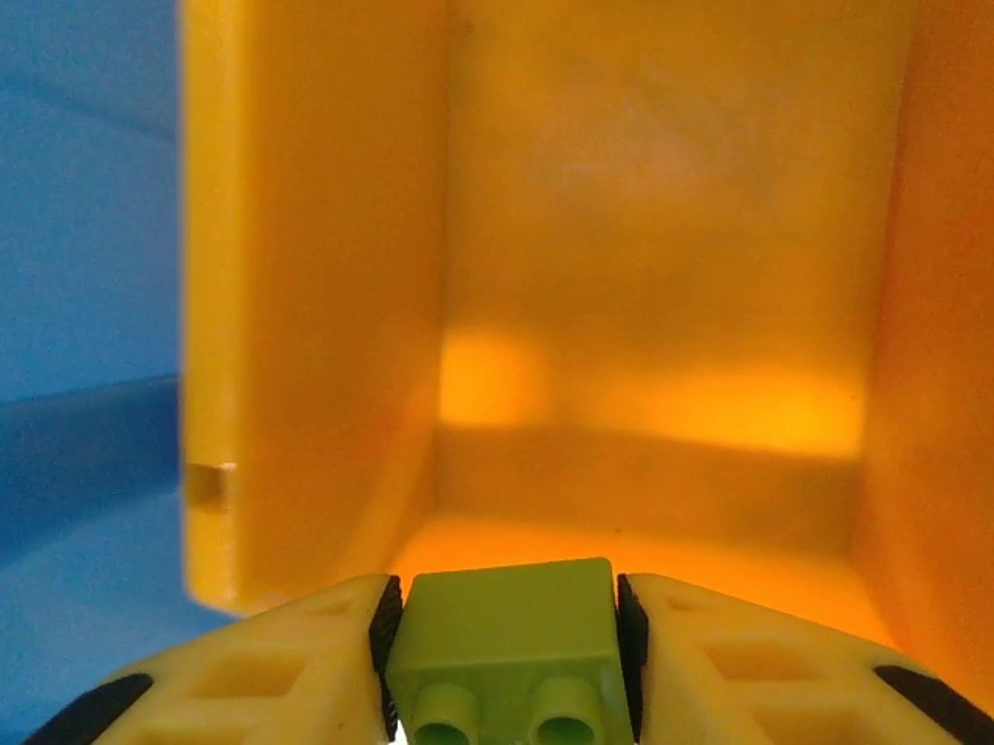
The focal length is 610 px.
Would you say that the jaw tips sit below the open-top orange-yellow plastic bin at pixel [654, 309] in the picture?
Yes.

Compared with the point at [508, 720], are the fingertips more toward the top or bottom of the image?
The fingertips are nearer the top of the image than the point at [508, 720].

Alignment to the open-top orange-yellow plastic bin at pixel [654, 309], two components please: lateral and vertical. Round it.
I'd say 3 cm to the right and 3 cm up.

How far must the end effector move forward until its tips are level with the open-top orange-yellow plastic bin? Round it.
The open-top orange-yellow plastic bin is 6 cm ahead.

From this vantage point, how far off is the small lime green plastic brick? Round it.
About 8 cm.

